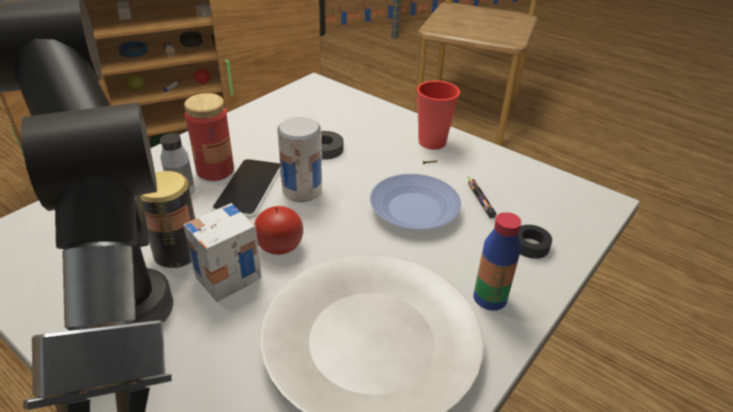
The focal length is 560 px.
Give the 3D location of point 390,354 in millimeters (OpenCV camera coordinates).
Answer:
(29, 175, 663)

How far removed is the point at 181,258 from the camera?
759 millimetres

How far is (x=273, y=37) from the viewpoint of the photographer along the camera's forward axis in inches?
85.58

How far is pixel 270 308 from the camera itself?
68.9 cm

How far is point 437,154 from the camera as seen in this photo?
1.02 m

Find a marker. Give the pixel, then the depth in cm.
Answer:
(482,198), 89.5 cm

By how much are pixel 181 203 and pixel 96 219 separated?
12.54 inches

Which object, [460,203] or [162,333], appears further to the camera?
[460,203]

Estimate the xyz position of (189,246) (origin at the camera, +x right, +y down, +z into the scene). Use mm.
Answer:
(-227, 52, 720)

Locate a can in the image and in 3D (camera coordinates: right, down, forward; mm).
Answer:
(300, 158), at (-99, -70, 840)

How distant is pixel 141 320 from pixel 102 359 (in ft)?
0.91

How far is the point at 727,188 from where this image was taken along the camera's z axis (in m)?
2.27

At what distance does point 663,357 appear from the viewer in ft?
5.25

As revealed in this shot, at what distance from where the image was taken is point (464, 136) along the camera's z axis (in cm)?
107.1

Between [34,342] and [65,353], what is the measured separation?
23 mm

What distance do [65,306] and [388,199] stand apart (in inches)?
22.14

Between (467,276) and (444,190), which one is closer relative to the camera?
(467,276)

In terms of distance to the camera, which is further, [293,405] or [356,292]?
[356,292]

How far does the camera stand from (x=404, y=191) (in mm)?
915

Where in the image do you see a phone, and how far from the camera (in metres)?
(249, 186), 0.910 metres
